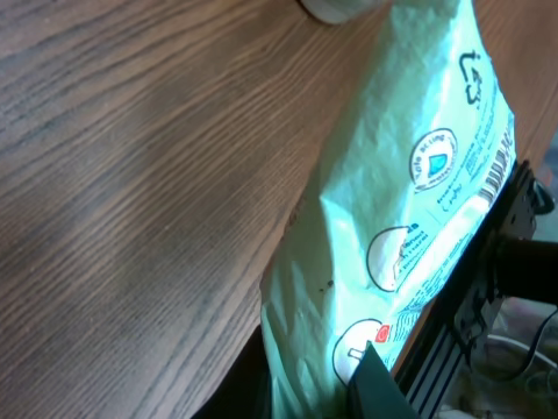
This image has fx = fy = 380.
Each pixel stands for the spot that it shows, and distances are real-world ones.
- Let me check the distance from the spot at pixel <107, 146> to the spot at pixel <300, 274>.
- 6.7 inches
- How far into the scene is the spot at pixel <302, 126>, counting from the camera?
- 10.8 inches
- So how far away from us is the spot at pixel <107, 146> in this picture?
- 8.0 inches
- Depth reading at the spot at pixel <300, 274>?
- 2.6 inches
- For the spot at pixel <306, 132> and the spot at pixel <343, 283>, how much farther from the camera is the first?
- 8.4 inches
- Can you tell me whether the spot at pixel <531, 77> or the spot at pixel <430, 79> is closer to the camera?
- the spot at pixel <430, 79>
